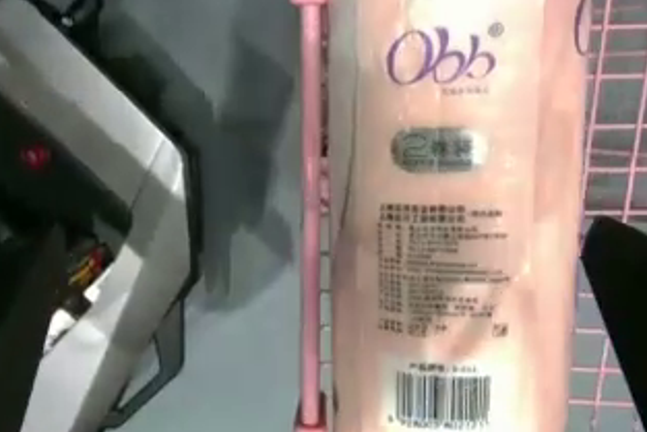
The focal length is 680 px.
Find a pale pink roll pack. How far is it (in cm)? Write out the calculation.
Location: (439, 203)
Opposite edges: (331, 202), (579, 212)
Apparent size = √((579 − 331)² + (212 − 202)²) = 248 px
Real size ≈ 7.4 cm
Depth = focal length × real size / apparent size = 680 × 7.4 / 248 = 20.3 cm
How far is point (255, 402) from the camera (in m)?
1.048
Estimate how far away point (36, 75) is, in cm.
71.3
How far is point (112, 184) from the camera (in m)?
0.745
